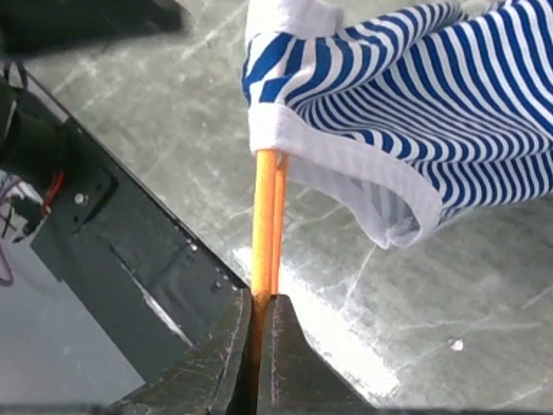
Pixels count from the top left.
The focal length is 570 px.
Query: How far into the scene is pixel (496, 310), counting from the camera?
Result: 377 mm
Query: Work out how much farther pixel (105, 29) lies from the camera than pixel (260, 323) does.
Result: 121 mm
Query: I want to know how far pixel (479, 381) is from the camera.
Result: 370 mm
Query: Please tell me the depth of pixel (341, 168) as seen from the camera.
Result: 168 mm
Query: Where along the depth axis is pixel (152, 140), counting from the camera?
Result: 555 mm
